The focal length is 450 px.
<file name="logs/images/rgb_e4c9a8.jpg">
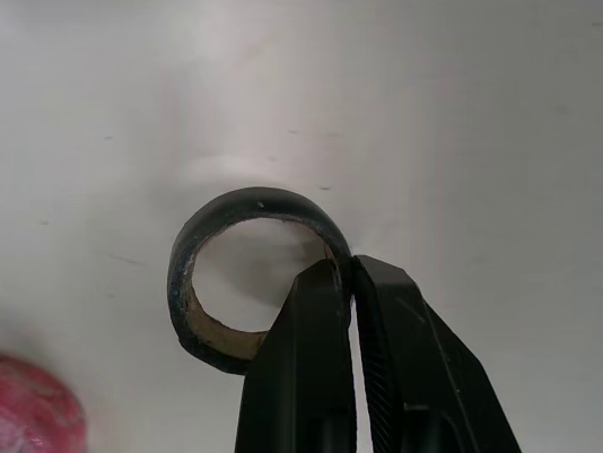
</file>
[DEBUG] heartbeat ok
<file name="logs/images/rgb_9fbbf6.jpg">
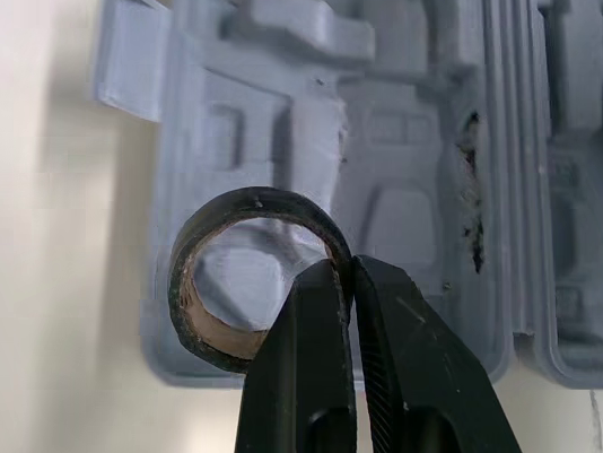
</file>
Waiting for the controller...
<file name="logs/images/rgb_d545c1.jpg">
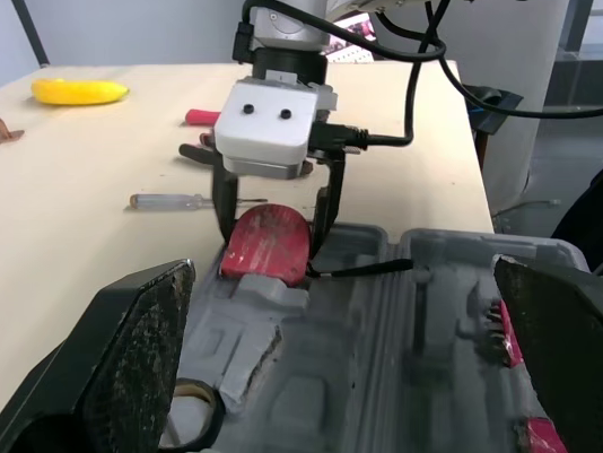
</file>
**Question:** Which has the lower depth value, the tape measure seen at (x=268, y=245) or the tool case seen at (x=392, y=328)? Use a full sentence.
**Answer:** Between the tape measure seen at (x=268, y=245) and the tool case seen at (x=392, y=328), the lens is nearest to the tool case.

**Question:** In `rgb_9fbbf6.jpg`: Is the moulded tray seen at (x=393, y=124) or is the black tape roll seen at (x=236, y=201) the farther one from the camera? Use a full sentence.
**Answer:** Given the moulded tray seen at (x=393, y=124) and the black tape roll seen at (x=236, y=201), the farther one from the lens is the moulded tray.

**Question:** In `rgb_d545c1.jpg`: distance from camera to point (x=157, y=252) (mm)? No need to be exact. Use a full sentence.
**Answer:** The distance from the camera to point (x=157, y=252) comes out to 354 mm.

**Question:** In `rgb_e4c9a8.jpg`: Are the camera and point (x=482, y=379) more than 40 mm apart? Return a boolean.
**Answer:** True

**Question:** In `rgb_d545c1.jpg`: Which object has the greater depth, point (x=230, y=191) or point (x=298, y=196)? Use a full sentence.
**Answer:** When point (x=230, y=191) and point (x=298, y=196) are compared by camera distance, the farther is point (x=298, y=196).

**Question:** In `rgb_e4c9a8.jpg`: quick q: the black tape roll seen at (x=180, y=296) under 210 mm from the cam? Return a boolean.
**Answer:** True

